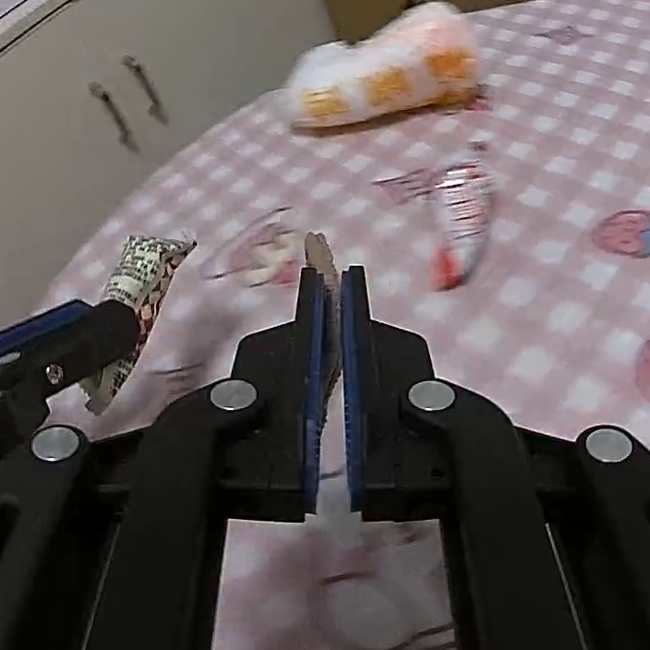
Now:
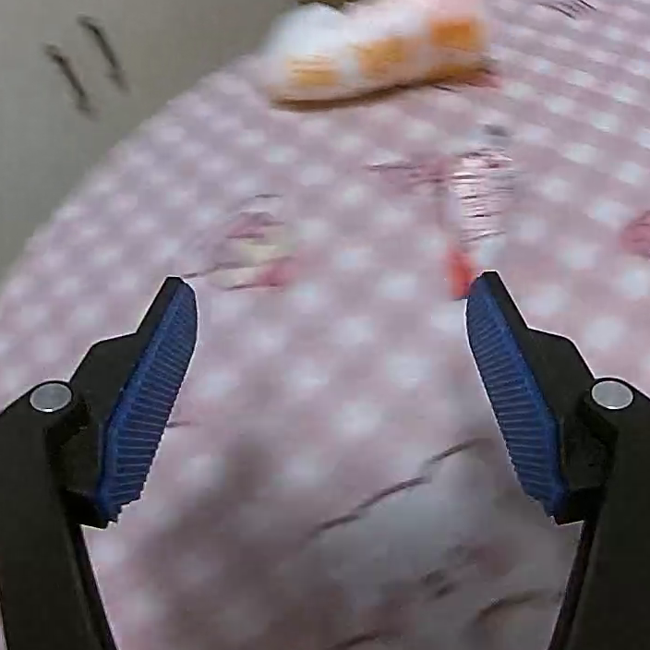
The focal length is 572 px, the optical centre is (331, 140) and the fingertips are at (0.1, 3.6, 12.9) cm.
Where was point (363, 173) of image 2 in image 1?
[366, 187]
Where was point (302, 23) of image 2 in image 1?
[319, 59]
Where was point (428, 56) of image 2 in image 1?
[426, 84]
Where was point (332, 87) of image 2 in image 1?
[343, 114]
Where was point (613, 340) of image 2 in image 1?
[576, 325]
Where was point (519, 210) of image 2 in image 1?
[499, 215]
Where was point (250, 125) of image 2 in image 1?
[272, 149]
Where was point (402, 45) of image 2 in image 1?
[401, 75]
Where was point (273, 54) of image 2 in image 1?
[294, 88]
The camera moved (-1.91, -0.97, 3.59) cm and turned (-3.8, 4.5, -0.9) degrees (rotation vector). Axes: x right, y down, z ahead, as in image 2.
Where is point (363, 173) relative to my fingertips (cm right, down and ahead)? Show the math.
Same point in image 1: (366, 187)
Lens distortion: small
With the camera's turn undone = (366, 187) rotated by (3.8, -4.5, 0.9) degrees = (321, 149)
Disparity in x = 321 − 363 = -42 px
Pixels from centre = 321 − 331 = -10 px
Depth = (focal length × move right − pixels from centre × move ahead) ÷ disparity = (572 × (-1.91) − (-10) × 3.59) ÷ (-42) = (-1092.52 − (-35.9)) ÷ (-42) = -1056.62 ÷ (-42) = 25.2 cm
Right of the camera = (x − centre x) × depth ÷ focal length = (363 − 331) × 25.2 ÷ 572 = 1.4 cm
Down from the camera = (y − centre y) × depth ÷ focal length = (173 − 140) × 25.2 ÷ 572 = 1.5 cm
Offset = (right, down, depth) − fingertips = (1.4, 1.5, 25.2) − (0.1, 3.6, 12.9) = (1.3, -2.1, 12.3) cm
Would the fingertips close on that exact spot? no
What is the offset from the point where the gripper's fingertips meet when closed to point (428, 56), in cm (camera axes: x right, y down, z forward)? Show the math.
Same point in image 1: (426, 84)
Lens distortion: small
With the camera's turn undone = (426, 84) rotated by (3.8, -4.5, 0.9) degrees = (382, 47)
Disparity in x = 382 − 428 = -46 px
Pixels from centre = 382 − 331 = 51 px
Depth = (focal length × move right − pixels from centre × move ahead) ÷ disparity = (572 × (-1.91) − 51 × 3.59) ÷ (-46) = (-1092.52 − 183.09) ÷ (-46) = -1275.61 ÷ (-46) = 27.7 cm
Right of the camera = (x − centre x) × depth ÷ focal length = (428 − 331) × 27.7 ÷ 572 = 4.7 cm
Down from the camera = (y − centre y) × depth ÷ focal length = (56 − 140) × 27.7 ÷ 572 = -4.1 cm
Offset = (right, down, depth) − fingertips = (4.7, -4.1, 27.7) − (0.1, 3.6, 12.9) = (4.6, -7.7, 14.8) cm
Would the fingertips close on that exact spot? no
